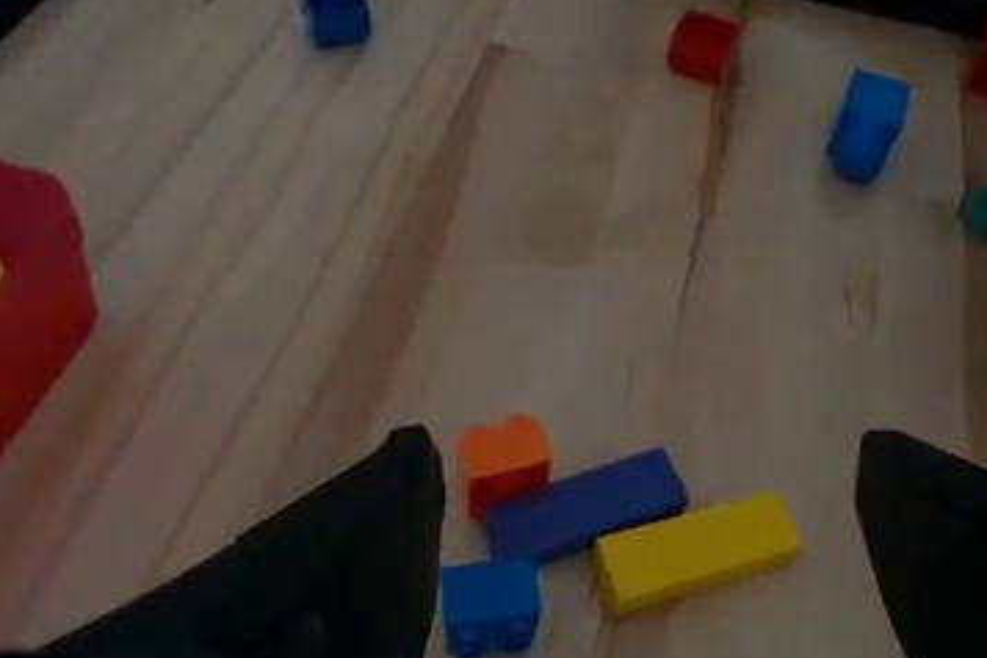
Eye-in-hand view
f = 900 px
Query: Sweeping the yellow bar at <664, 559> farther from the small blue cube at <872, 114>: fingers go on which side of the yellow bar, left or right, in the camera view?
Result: Right
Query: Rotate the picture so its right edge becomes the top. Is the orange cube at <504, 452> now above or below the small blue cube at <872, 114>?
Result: Below
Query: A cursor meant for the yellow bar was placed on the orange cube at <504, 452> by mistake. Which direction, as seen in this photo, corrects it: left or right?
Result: Right
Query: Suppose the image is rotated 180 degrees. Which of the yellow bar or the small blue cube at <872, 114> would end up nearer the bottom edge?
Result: The small blue cube
